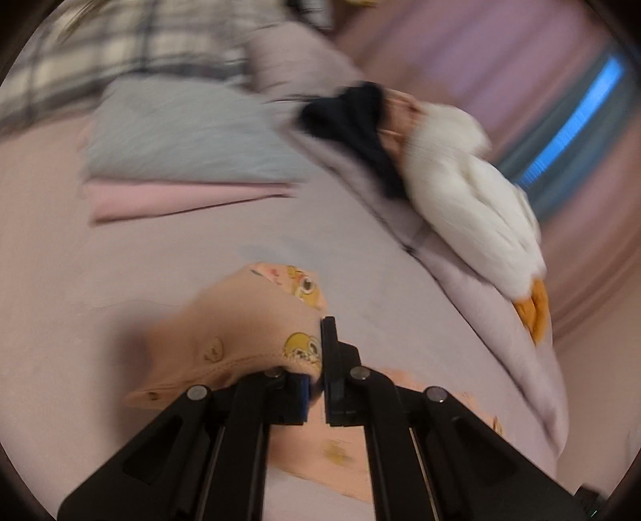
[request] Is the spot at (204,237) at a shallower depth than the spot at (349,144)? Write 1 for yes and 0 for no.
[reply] 1
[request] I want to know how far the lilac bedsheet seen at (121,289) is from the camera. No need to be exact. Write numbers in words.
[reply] fifteen centimetres
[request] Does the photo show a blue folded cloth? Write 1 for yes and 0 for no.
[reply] 1
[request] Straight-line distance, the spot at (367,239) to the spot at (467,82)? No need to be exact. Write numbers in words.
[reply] one hundred seven centimetres
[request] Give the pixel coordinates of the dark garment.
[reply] (353,116)
